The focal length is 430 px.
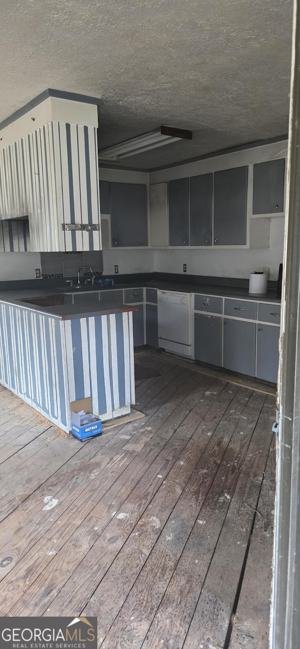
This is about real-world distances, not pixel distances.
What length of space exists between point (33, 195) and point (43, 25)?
168cm

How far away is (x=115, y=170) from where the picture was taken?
598cm

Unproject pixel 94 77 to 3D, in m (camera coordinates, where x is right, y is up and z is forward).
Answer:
(-0.38, 1.69, 2.91)

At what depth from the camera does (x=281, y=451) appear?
3.31ft

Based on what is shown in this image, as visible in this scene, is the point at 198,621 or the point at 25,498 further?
the point at 25,498

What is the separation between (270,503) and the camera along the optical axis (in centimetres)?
244

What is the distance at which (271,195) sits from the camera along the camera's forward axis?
4531 mm

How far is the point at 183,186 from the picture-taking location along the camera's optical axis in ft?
18.8

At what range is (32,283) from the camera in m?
5.43

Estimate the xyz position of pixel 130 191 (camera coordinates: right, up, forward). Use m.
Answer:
(-0.29, 1.92, 6.14)

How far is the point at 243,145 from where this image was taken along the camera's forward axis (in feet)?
15.8

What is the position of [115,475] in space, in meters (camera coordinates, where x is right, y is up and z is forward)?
(-0.23, -0.98, 2.77)

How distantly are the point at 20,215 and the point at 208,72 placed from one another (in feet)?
6.85

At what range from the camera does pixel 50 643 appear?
1.63 metres

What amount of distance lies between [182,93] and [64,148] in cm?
99

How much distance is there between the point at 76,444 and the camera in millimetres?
3217

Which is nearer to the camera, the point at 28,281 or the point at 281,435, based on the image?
the point at 281,435

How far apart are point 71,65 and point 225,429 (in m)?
2.81

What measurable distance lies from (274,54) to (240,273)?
9.96ft

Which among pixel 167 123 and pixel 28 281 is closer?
pixel 167 123

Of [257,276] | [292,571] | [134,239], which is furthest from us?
[134,239]

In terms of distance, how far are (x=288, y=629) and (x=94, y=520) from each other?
148 cm

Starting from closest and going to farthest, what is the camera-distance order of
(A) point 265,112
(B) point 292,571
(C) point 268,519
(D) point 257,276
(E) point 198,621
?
(B) point 292,571 → (E) point 198,621 → (C) point 268,519 → (A) point 265,112 → (D) point 257,276
